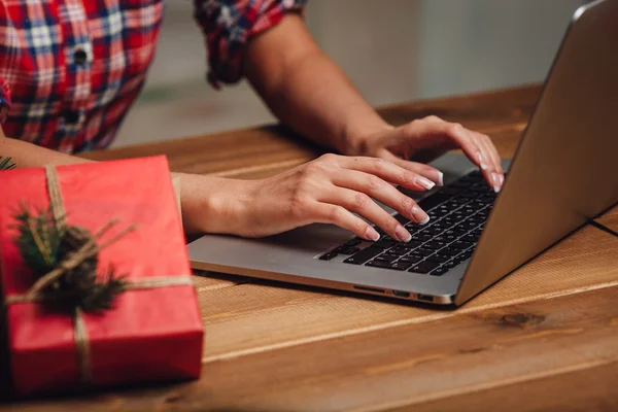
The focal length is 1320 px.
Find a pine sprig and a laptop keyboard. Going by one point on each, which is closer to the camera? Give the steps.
Pine sprig: at (57, 251), depth ~ 100.2 cm
Laptop keyboard: at (435, 235), depth ~ 127.0 cm
Comparison: 100.2 < 127.0
Closer to the camera: pine sprig
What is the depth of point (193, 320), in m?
1.003
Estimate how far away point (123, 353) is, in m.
0.996
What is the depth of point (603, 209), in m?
1.349
